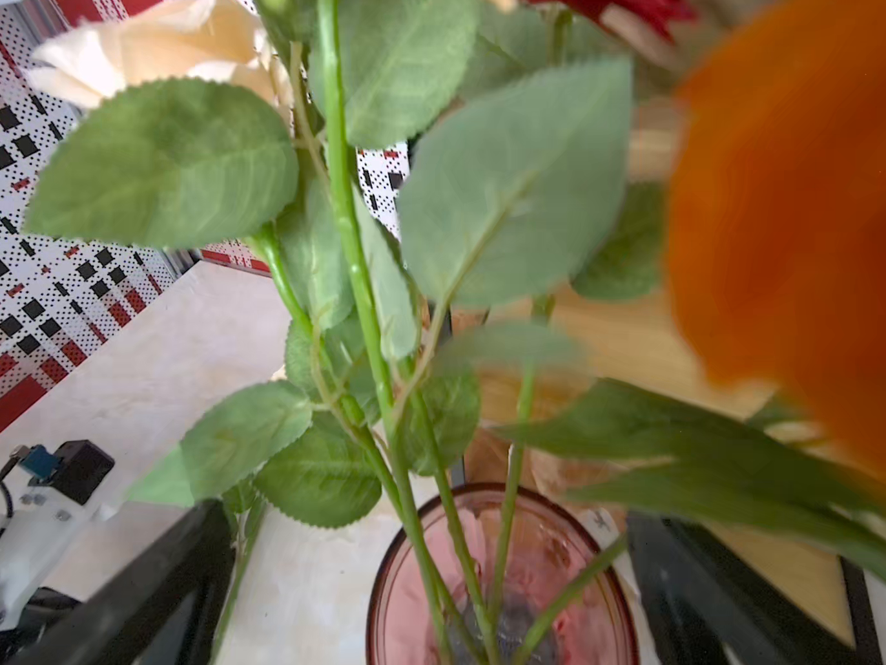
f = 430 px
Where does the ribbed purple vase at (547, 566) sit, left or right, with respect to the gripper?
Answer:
right
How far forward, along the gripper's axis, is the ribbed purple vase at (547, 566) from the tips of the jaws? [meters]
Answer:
0.055
